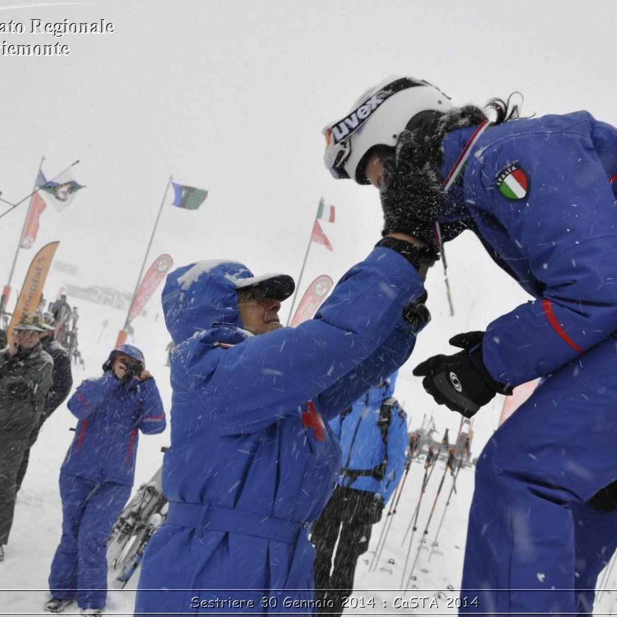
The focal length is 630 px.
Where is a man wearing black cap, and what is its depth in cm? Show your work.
Location: (53, 391)
Endpoints: (18, 491), (53, 317)
Apparent span = sqrt((53 - 18)**2 + (491 - 317)**2) = 177 px
Real span ~ 127.6 cm
Distance = focal length * real span / apparent span = 630 * 127.6 / 177 = 454.2 cm
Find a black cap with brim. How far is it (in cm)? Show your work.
Location: (270, 285)
Endpoints: (235, 281), (295, 287)
Apparent span = sqrt((295 - 235)**2 + (287 - 281)**2) = 60 px
Real span ~ 15.8 cm
Distance = focal length * real span / apparent span = 630 * 15.8 / 60 = 165.9 cm
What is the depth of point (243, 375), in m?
1.325
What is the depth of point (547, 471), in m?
1.183
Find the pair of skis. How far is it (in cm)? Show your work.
Location: (136, 529)
Endpoints: (116, 581), (160, 468)
Apparent span = sqrt((160 - 116)**2 + (581 - 468)**2) = 121 px
Real span ~ 75.5 cm
Distance = focal length * real span / apparent span = 630 * 75.5 / 121 = 393.1 cm
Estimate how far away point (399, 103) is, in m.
1.468
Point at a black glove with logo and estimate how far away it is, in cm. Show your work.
Location: (412, 188)
Endpoints: (415, 130), (433, 260)
Apparent span = sqrt((433 - 415)**2 + (260 - 130)**2) = 131 px
Real span ~ 28.1 cm
Distance = focal length * real span / apparent span = 630 * 28.1 / 131 = 135.1 cm
